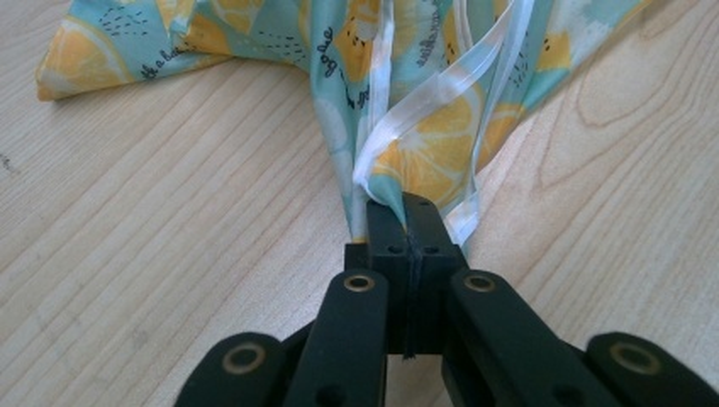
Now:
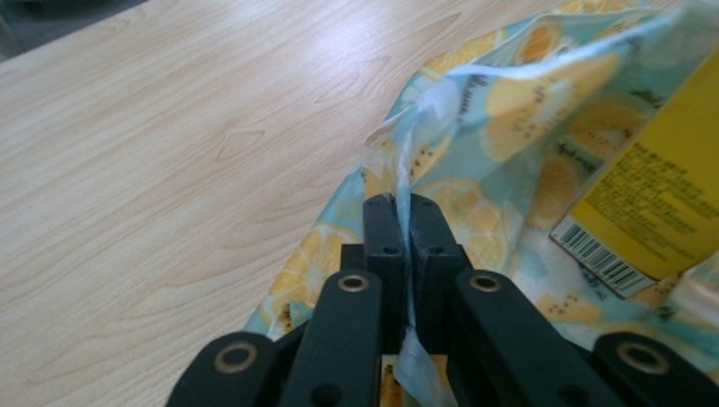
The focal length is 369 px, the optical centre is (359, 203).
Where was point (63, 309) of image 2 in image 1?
out of view
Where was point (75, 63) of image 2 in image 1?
out of view
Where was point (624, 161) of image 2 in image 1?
out of view
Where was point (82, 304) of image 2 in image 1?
out of view
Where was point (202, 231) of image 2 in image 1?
out of view
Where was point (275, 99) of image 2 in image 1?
out of view
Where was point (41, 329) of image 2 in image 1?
out of view
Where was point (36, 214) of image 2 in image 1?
out of view
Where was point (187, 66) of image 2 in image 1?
out of view
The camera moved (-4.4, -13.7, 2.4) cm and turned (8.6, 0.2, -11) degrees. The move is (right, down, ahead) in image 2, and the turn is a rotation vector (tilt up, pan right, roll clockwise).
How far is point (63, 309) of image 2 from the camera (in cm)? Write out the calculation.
Match in image 1: out of view, so can't triangulate
Estimated depth ≈ 17.0 cm
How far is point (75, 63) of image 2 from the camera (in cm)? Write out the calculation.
Match in image 1: out of view, so can't triangulate
Estimated depth ≈ 26.3 cm
